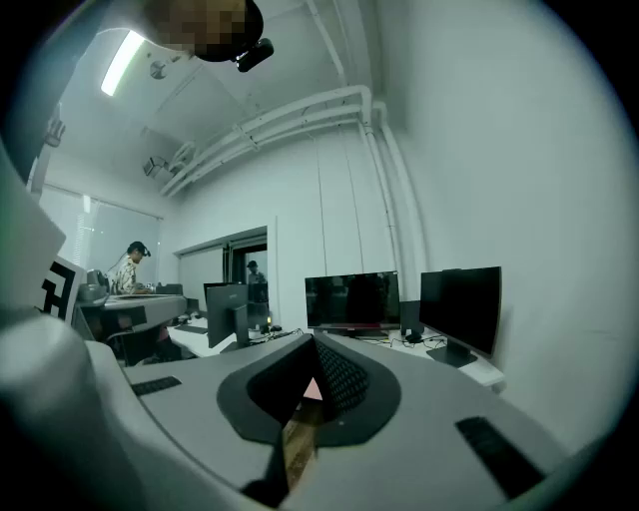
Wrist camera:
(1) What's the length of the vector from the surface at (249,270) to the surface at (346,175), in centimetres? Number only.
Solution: 152.4
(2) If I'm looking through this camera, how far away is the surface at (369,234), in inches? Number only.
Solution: 46.2
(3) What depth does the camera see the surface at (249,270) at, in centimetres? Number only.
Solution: 174.7
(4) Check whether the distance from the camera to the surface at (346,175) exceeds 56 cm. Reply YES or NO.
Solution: YES
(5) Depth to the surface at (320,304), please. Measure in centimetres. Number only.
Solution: 100.6
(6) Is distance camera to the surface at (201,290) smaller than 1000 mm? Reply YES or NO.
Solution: NO
